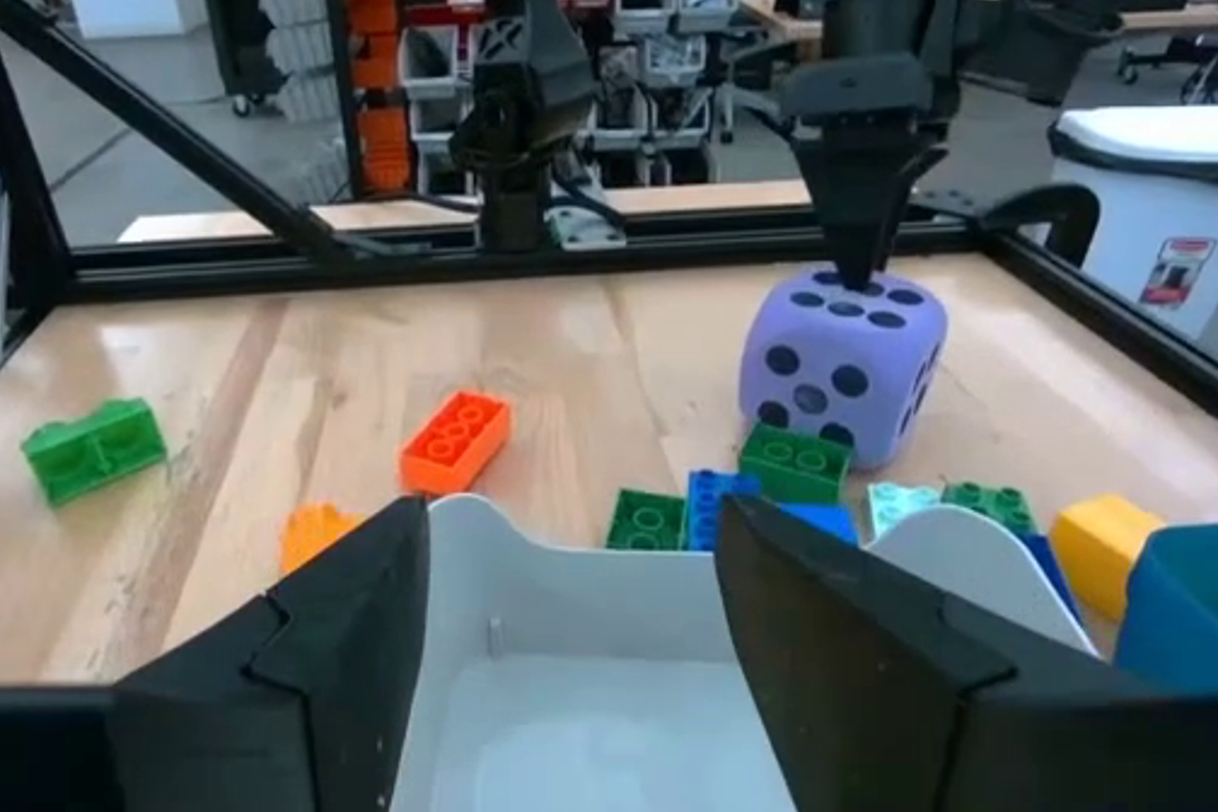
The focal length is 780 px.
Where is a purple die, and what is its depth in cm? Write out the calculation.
Position in the image: (842, 349)
Opposite edges: (755, 324), (926, 391)
Span in the image = √((926 − 755)² + (391 − 324)²) = 184 px
Real span ≈ 8.6 cm
Distance = focal length × real span / span in the image = 780 × 8.6 / 184 = 36.5 cm
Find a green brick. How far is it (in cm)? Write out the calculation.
Position in the image: (798, 462)
Opposite edges: (740, 454), (842, 483)
Span in the image = √((842 − 740)² + (483 − 454)²) = 106 px
Real span ≈ 4.9 cm
Distance = focal length × real span / span in the image = 780 × 4.9 / 106 = 36.1 cm
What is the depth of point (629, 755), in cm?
27.1
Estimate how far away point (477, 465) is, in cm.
39.4
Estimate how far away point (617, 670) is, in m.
0.299
